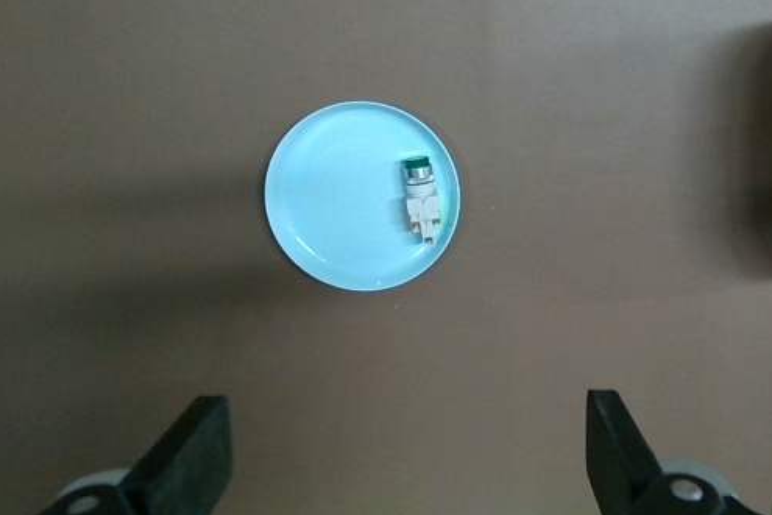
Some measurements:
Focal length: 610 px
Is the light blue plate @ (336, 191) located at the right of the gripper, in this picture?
no
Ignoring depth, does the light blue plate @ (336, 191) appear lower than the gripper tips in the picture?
no
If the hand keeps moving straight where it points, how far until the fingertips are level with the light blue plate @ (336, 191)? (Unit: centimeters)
42
